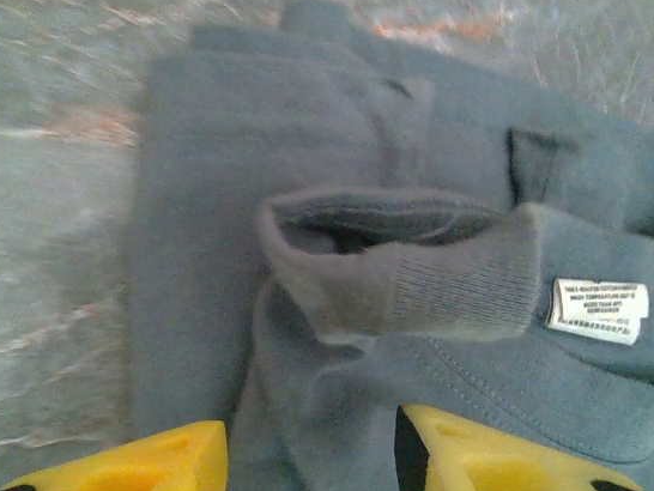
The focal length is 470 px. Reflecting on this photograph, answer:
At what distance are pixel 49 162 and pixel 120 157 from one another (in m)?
0.02

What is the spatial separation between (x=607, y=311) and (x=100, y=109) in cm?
16.2

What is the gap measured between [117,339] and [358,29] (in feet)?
0.40

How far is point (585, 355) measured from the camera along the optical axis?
0.16 meters

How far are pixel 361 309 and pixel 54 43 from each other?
0.10 metres

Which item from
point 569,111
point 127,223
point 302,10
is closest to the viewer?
point 127,223

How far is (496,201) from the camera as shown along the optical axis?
7.07 inches

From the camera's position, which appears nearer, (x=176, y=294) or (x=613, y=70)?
(x=176, y=294)

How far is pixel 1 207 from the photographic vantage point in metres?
0.12

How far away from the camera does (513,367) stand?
0.506 feet

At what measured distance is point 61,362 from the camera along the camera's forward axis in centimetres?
11.9

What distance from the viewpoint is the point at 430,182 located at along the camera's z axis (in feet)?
0.55

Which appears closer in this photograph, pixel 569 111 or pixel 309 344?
pixel 309 344

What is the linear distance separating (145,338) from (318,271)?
57mm

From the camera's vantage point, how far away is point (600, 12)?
0.21 meters

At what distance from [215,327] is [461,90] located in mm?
122

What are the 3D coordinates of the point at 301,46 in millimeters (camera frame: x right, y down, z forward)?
(-8, -62, 147)

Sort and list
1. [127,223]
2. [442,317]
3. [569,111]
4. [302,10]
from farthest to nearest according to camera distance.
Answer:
[569,111] → [302,10] → [127,223] → [442,317]

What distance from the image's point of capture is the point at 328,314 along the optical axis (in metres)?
0.10

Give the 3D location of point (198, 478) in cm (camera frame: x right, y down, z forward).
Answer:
(-2.0, 3.7, 7.3)

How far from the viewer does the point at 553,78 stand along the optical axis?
19.5cm

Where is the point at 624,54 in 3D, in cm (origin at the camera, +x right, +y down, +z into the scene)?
(13.0, -8.4, 21.3)
